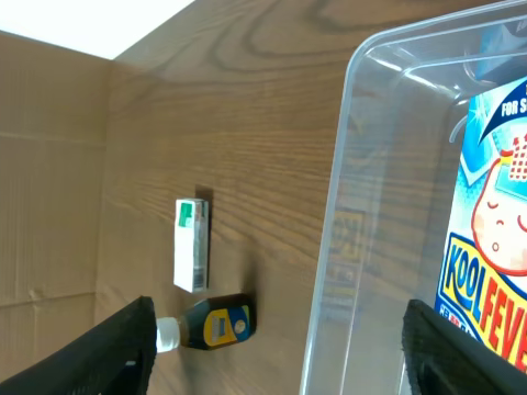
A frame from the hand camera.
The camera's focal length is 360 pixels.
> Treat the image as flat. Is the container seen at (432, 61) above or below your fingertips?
above
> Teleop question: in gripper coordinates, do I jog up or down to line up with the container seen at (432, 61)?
up
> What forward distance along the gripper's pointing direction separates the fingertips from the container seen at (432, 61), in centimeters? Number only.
12.3
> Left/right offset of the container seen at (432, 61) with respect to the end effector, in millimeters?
right by 78
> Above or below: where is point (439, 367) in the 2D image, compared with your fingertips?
below
